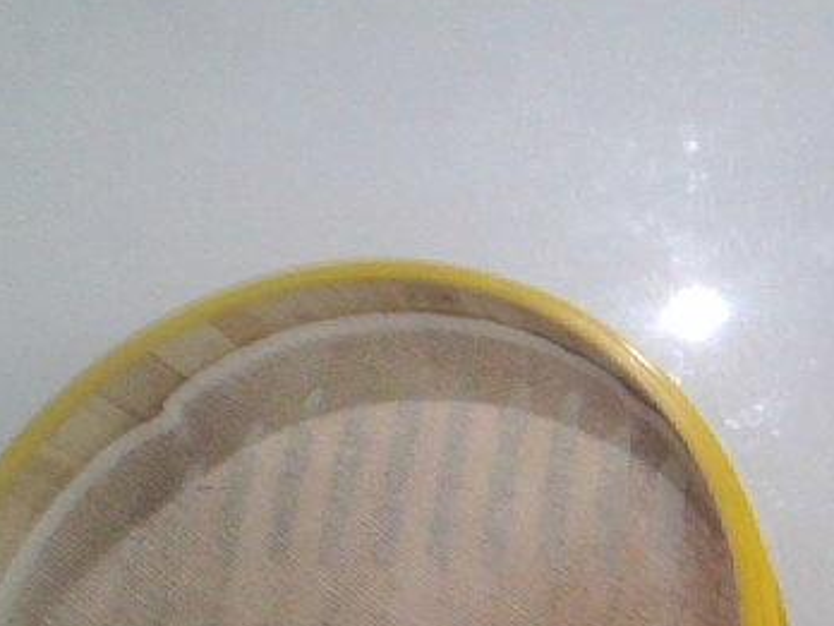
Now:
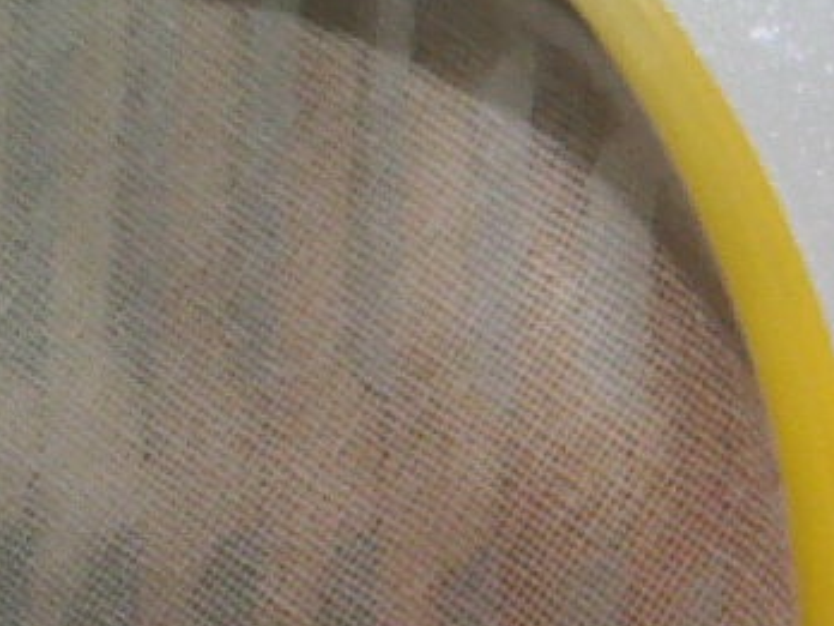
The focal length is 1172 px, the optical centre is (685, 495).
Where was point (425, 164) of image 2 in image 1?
[584, 471]
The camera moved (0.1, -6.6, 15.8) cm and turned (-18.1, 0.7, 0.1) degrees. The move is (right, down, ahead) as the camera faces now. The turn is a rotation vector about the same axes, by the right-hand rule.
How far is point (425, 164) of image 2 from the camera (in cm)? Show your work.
Match in image 1: (584, 471)
Lens distortion: small
Without the rotation = (584, 471) rotated by (18.1, -0.7, -0.1) degrees = (563, 85)
Shift in x = 563 - 425 = 138 px
Pixels from centre = 563 - 685 = -122 px
Depth = (focal length · move right - pixels from centre · move ahead) / shift = (1172 · 0.1 - (-122) · 15.8) / 138 = (117.2 - (-1927.6)) / 138 = 2044.8 / 138 = 14.8 cm
